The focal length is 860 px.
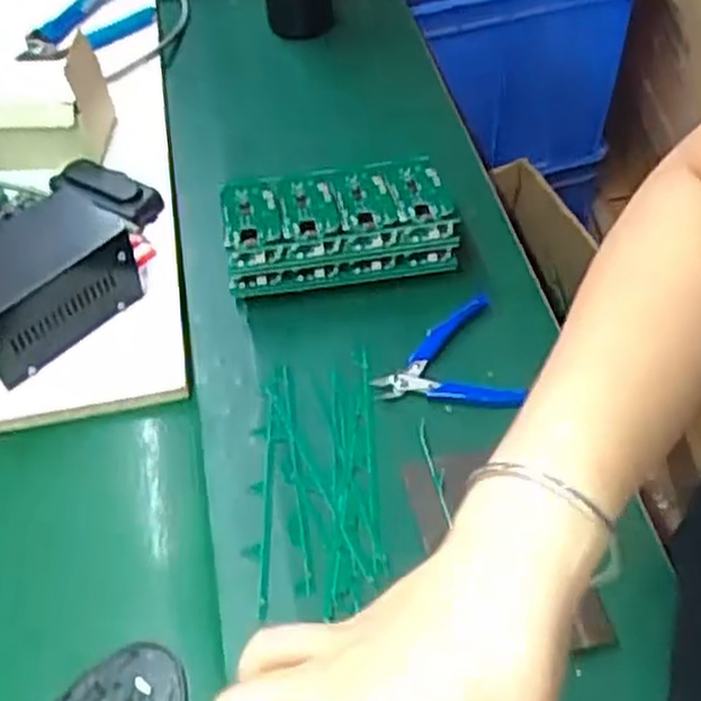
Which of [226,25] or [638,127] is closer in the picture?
[226,25]

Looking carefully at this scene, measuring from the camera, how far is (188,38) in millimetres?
955

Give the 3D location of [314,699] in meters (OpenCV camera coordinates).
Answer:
(-0.012, 0.115, 0.287)

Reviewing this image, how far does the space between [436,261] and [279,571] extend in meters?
0.282

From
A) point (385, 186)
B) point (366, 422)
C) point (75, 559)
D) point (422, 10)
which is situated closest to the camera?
point (366, 422)

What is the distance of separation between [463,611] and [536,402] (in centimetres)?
8.6

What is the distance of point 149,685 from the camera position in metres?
0.527

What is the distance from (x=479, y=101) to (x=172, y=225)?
75.4 centimetres

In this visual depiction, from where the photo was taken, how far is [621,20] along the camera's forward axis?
4.199ft

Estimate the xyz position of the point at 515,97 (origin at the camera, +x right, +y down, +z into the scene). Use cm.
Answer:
(26.7, -40.8, 136.3)

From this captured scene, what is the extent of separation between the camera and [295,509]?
0.589m

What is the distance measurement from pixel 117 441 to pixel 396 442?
0.279 meters

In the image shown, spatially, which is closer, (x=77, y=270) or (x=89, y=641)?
(x=77, y=270)

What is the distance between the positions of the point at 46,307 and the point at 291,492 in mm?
231

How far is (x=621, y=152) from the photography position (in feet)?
4.946

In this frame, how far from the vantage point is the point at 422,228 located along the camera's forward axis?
2.242ft

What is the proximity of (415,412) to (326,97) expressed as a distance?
595mm

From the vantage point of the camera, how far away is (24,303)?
2.061 ft

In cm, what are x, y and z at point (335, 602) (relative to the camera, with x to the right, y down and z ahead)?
(-0.9, 16.2, 55.4)

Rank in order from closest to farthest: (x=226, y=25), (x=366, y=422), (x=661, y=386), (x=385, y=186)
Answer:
(x=661, y=386)
(x=366, y=422)
(x=385, y=186)
(x=226, y=25)

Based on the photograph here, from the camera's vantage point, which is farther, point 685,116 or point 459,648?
point 685,116

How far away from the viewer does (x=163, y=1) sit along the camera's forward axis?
980mm

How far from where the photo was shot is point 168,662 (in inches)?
21.20
